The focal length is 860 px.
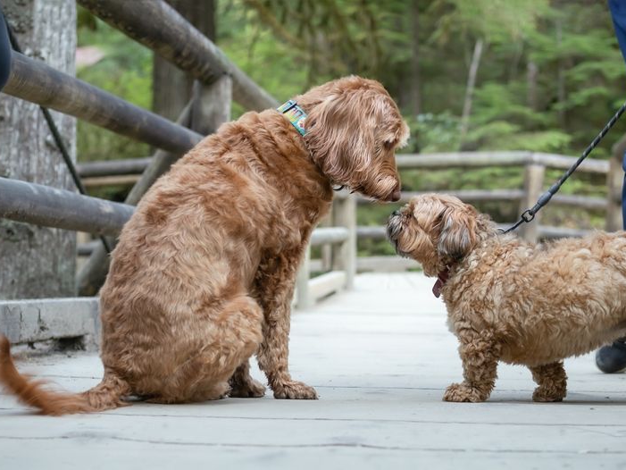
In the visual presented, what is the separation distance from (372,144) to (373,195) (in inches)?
7.3

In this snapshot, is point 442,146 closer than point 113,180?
No

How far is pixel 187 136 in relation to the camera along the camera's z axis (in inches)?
212

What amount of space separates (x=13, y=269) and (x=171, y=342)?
3.08 meters

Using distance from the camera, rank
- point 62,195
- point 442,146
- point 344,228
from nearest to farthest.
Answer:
point 62,195, point 344,228, point 442,146

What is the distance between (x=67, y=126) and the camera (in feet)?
18.0

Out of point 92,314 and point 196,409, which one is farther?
point 92,314

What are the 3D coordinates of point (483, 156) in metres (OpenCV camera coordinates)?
(2.66, -1.22, 13.55)

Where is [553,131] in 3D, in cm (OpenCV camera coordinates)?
(504, -217, 1827)

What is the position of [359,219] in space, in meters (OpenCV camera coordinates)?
(0.91, -0.31, 17.04)

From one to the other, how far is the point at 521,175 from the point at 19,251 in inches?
563

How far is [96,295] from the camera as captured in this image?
6.07 m

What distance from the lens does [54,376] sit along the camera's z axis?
3.32m

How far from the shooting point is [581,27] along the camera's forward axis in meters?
20.1

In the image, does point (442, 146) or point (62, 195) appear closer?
point (62, 195)

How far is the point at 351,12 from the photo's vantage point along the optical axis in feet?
42.2

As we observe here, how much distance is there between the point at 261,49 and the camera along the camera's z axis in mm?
15249

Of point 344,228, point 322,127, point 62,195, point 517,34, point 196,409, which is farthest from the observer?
point 517,34

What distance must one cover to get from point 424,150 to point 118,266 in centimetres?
1582

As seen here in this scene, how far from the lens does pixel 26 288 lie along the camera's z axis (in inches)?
210

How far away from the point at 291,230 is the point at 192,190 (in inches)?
15.6

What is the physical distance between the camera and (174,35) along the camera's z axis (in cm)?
475

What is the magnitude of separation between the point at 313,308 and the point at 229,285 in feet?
16.7
